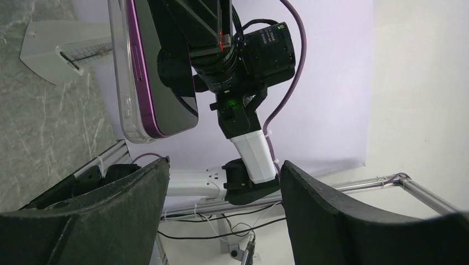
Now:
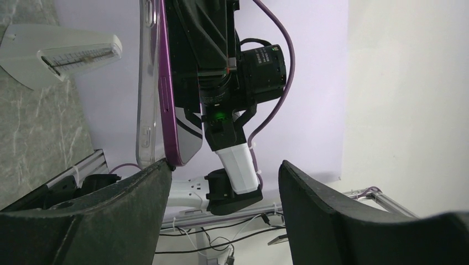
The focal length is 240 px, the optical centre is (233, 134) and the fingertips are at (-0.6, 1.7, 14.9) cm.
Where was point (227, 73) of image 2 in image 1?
[227, 54]
